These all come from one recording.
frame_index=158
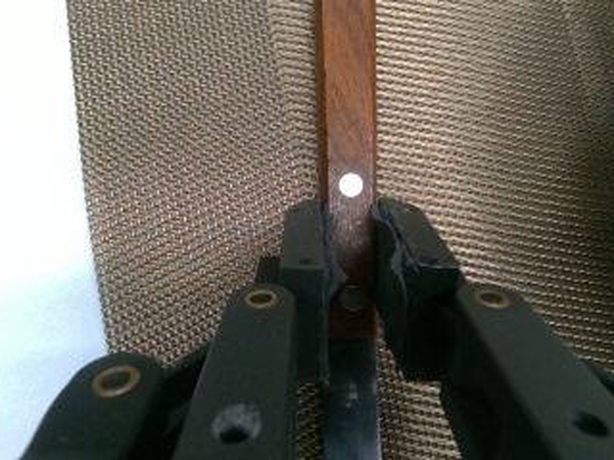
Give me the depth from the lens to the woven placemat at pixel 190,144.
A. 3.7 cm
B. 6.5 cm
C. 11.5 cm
C.
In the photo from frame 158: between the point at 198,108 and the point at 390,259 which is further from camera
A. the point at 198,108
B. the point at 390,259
A.
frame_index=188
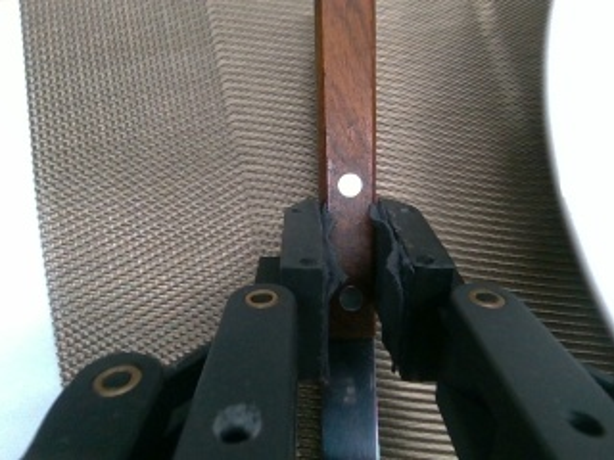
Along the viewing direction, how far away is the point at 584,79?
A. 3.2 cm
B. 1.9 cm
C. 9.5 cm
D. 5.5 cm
C.
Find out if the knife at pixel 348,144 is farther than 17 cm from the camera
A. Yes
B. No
B.
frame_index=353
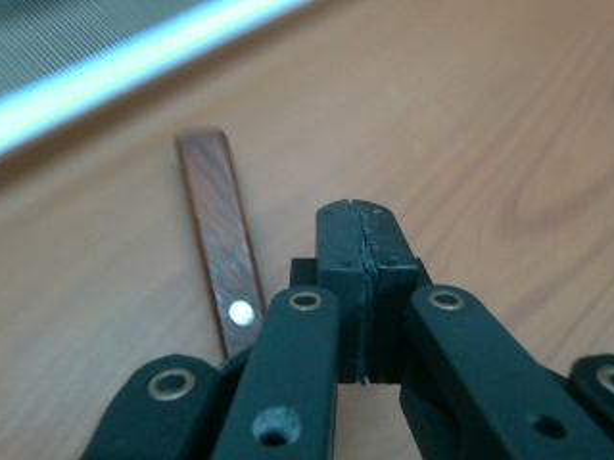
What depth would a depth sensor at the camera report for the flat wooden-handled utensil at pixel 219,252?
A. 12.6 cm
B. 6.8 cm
A.
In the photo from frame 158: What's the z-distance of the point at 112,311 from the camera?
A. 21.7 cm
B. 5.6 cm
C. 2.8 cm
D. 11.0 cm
D.
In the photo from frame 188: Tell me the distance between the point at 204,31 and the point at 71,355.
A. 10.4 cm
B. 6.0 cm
A.
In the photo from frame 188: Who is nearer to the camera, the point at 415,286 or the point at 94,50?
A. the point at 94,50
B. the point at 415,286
B.
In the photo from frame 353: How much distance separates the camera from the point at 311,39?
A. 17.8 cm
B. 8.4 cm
A.
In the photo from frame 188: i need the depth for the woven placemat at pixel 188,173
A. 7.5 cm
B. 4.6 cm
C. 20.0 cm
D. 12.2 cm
D.
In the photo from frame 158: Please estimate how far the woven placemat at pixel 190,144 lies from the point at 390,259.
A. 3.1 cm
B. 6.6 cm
B.
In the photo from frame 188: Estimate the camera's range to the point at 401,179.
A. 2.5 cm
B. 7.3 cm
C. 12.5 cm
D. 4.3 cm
C.
